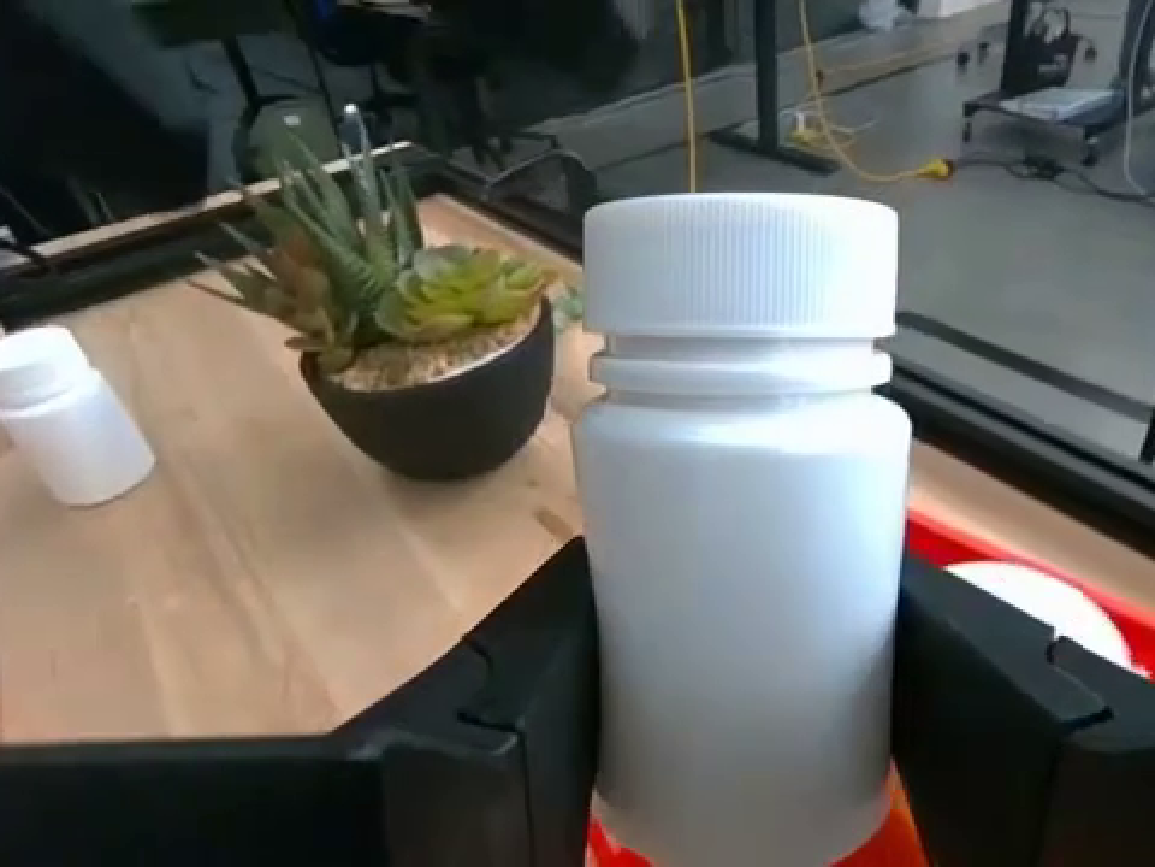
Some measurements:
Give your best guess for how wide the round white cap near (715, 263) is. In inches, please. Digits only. 0.5
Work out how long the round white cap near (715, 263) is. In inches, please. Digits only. 1.2
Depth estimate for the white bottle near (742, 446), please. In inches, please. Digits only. 2.8
